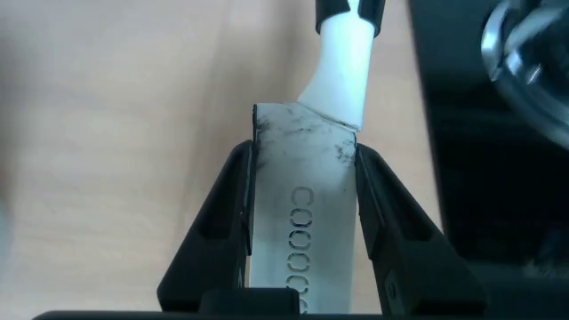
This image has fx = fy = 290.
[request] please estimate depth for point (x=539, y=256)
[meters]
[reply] 0.219 m.
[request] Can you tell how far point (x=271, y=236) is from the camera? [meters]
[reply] 0.119 m.
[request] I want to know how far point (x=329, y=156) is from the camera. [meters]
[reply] 0.121 m.
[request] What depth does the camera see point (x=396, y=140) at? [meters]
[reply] 0.242 m.
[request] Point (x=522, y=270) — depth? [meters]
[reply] 0.216 m.
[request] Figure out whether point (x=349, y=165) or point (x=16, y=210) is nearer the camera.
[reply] Point (x=349, y=165).
